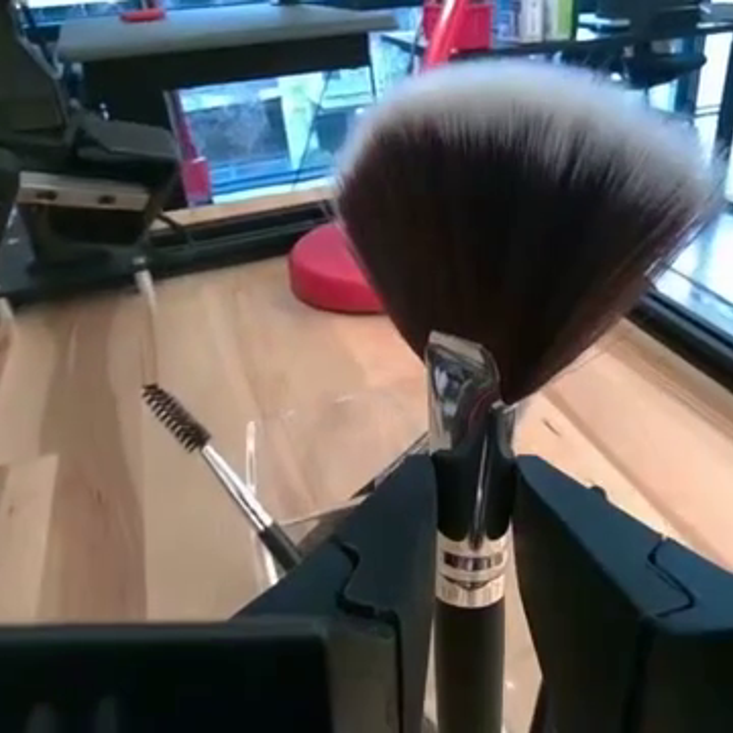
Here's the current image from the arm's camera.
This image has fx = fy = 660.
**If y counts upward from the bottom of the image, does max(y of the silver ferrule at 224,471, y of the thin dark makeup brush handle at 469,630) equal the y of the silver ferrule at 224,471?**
yes

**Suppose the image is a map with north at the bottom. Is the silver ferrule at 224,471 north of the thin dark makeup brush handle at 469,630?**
no

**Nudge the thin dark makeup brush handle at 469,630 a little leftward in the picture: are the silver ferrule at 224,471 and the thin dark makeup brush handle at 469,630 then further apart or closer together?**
closer together

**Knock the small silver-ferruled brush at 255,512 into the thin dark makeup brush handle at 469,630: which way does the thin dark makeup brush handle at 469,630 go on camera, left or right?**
right

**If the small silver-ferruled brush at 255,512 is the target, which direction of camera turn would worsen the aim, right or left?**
right

